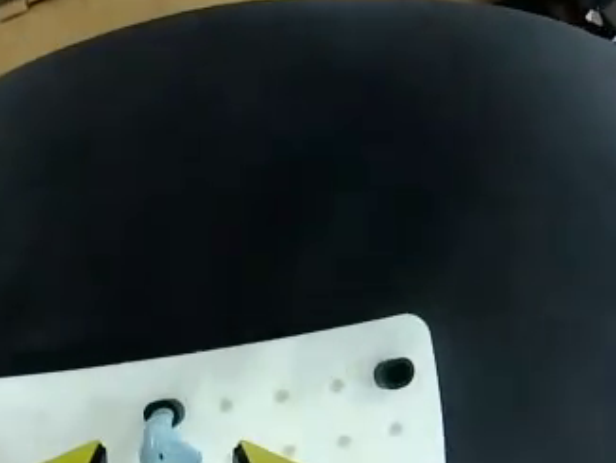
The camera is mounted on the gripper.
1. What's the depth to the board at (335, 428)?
0.128 meters
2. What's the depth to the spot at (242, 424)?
0.125 meters
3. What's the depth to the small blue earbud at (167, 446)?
0.090 meters
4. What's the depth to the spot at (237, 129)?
0.171 meters
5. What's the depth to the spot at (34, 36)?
1.149 meters
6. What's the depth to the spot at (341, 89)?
0.185 meters
